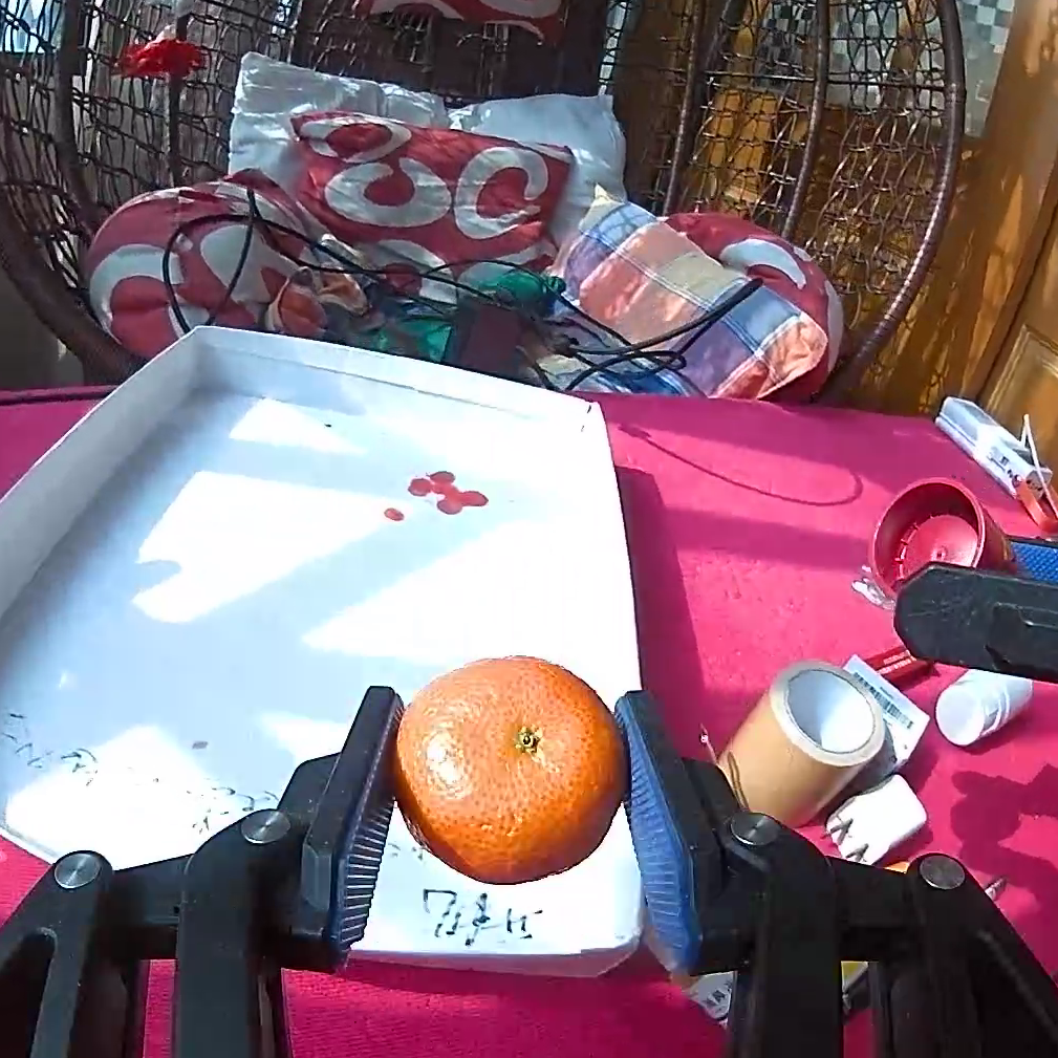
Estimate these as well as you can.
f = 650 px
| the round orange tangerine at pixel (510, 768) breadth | 38 mm |
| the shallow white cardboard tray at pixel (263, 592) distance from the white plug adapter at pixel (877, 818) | 258 mm |
